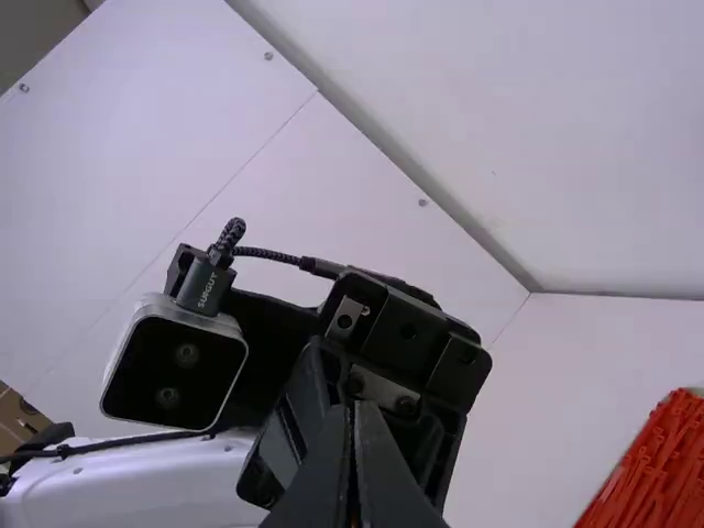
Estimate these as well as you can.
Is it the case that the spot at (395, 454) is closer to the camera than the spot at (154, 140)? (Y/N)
Y

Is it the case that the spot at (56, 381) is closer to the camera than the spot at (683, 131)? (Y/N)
N

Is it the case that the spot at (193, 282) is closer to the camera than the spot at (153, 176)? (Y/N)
Y

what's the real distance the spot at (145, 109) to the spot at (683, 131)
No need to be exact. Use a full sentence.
The straight-line distance between the spot at (145, 109) and the spot at (683, 131) is 80 cm.

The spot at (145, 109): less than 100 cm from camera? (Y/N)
Y

